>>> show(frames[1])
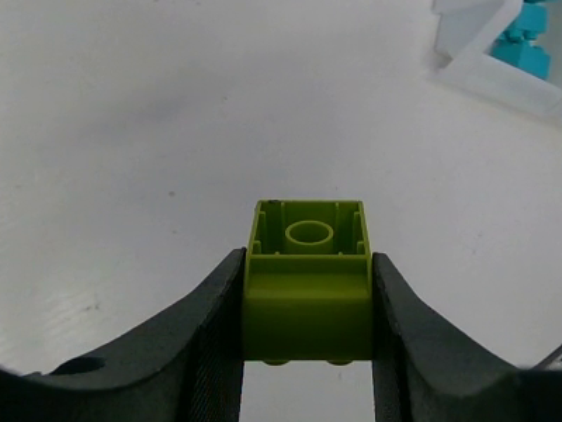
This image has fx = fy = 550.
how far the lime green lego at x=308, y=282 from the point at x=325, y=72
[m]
About 0.250 m.

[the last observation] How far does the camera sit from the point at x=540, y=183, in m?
About 0.451 m.

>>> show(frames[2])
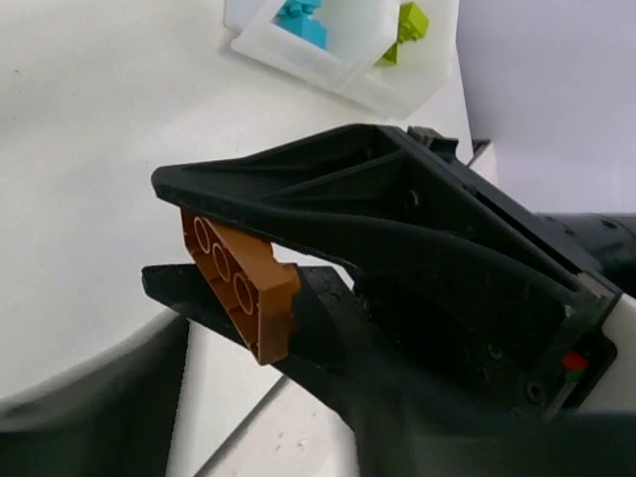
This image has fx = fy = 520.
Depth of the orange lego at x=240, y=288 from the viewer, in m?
About 0.151 m.

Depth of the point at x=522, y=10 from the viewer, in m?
About 0.665 m.

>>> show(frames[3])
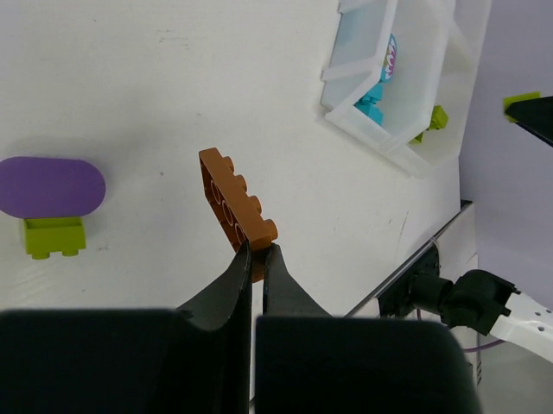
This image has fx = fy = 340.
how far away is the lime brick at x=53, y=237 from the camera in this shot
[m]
About 0.206 m.

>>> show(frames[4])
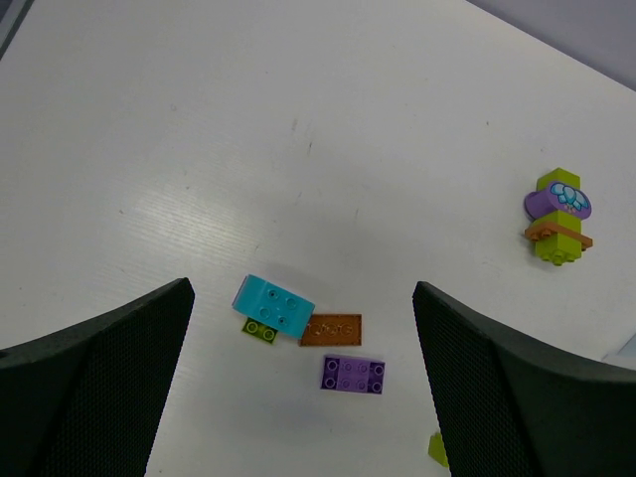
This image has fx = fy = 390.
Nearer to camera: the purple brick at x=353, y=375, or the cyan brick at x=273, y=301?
The cyan brick.

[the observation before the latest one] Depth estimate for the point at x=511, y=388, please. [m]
About 0.954 m.

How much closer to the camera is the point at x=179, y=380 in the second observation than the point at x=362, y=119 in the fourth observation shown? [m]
0.298 m.

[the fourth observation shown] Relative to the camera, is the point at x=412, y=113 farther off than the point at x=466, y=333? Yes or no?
Yes.

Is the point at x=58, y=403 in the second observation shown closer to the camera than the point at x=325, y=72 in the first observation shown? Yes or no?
Yes.

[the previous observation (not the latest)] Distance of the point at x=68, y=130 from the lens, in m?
About 0.241 m.

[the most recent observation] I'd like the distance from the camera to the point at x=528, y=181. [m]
About 0.469 m.

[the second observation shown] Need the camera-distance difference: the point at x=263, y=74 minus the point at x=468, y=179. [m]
About 0.273 m.

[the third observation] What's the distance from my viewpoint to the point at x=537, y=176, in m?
About 0.633 m.

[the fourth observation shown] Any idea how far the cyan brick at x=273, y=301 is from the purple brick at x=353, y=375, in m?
About 0.126 m.

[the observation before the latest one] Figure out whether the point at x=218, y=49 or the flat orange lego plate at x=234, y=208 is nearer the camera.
The flat orange lego plate at x=234, y=208.

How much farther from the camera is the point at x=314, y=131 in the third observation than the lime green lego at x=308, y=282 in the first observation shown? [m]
0.273 m.

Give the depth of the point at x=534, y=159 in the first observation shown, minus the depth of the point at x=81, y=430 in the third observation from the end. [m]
0.377 m.

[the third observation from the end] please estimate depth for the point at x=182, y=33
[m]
About 0.362 m.

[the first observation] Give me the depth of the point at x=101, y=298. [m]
About 0.320 m.

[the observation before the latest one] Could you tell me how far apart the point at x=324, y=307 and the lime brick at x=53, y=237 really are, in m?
About 0.343 m.

